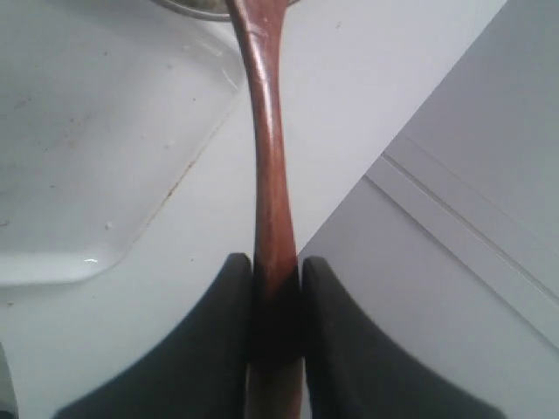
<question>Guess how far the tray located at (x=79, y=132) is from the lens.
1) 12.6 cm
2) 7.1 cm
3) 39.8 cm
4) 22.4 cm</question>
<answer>4)</answer>
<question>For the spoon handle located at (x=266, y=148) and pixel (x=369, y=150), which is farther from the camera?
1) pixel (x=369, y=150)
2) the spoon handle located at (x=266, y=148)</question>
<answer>1)</answer>
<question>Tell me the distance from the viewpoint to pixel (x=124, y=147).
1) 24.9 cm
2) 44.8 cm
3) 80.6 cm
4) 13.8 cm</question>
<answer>1)</answer>
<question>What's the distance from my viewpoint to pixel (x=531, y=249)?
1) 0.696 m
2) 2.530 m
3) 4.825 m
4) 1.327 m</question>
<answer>1)</answer>
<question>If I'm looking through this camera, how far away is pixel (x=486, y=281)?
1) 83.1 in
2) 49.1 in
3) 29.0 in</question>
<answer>3)</answer>
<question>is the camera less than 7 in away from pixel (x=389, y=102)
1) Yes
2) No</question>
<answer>2)</answer>
